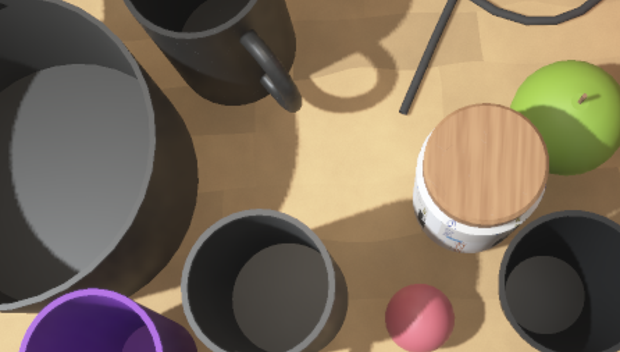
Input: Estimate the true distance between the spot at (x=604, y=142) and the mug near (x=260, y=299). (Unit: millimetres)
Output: 216 mm
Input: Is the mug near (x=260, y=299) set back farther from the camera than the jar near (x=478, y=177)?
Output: yes
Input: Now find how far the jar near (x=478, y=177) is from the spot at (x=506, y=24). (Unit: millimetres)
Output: 160 mm
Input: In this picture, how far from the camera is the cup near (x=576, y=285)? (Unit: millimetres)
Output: 432 mm
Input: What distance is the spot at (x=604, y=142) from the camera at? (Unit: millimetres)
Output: 402 mm
